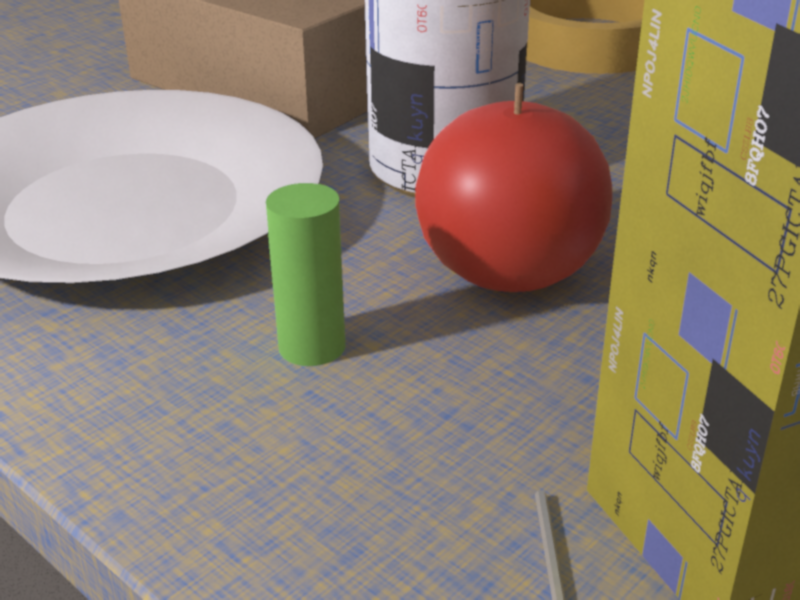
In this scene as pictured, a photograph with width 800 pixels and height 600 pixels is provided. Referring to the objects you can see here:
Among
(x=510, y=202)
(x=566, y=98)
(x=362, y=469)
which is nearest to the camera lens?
(x=362, y=469)

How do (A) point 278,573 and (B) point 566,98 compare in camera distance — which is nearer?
(A) point 278,573

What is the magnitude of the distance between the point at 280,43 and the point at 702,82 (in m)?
0.298

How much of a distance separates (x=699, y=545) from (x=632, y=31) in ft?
1.177

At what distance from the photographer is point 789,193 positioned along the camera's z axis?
203 mm

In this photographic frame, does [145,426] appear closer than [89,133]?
Yes

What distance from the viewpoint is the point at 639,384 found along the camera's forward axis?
0.269m

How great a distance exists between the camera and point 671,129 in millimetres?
232

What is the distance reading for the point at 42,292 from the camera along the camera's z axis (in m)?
0.399

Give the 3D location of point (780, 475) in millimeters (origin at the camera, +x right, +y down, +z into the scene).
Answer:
(83, 38, 236)

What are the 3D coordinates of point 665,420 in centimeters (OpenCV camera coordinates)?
(6.4, 2.9, 26.2)

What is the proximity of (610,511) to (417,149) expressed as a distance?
0.626ft

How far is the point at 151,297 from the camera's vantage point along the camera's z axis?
1.297ft

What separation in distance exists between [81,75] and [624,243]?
15.65 inches

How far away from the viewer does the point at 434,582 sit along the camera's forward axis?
0.282 m

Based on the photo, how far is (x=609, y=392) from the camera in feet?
0.931

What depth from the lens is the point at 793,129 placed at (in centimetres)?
19.8
